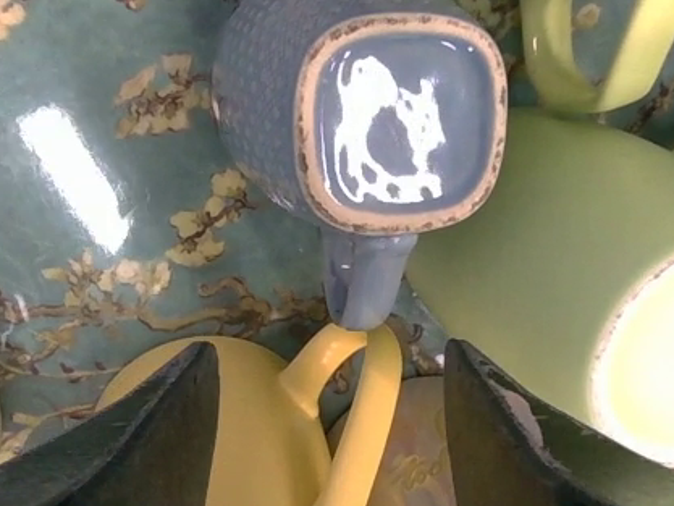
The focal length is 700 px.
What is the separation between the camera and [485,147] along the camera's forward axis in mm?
139

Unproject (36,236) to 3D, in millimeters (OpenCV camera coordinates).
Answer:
(-92, -5, 214)

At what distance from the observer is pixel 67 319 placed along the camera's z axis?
0.735ft

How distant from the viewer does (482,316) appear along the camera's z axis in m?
0.179

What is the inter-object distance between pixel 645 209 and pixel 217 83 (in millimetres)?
106

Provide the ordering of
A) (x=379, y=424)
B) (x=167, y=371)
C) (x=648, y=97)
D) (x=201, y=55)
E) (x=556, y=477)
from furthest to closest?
(x=648, y=97), (x=201, y=55), (x=379, y=424), (x=167, y=371), (x=556, y=477)

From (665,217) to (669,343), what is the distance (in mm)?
27

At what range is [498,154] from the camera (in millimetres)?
140

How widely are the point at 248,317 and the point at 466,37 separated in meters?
0.133

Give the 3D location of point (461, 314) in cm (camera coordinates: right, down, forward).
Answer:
(3.4, 1.7, 19.0)

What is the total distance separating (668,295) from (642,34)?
60 millimetres

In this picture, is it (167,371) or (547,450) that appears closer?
(547,450)

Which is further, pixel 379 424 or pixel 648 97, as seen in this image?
pixel 648 97

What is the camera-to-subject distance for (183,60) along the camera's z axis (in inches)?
8.13

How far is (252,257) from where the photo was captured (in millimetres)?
229

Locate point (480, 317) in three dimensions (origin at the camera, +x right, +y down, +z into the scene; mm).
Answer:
(37, 17, 180)

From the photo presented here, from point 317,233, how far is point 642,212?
10.9 centimetres

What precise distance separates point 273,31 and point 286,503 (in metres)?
0.112

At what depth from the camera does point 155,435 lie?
0.095m

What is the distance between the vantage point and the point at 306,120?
0.131m

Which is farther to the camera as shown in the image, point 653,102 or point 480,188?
point 653,102

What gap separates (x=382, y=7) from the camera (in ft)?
0.430

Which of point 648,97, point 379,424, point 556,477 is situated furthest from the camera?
point 648,97
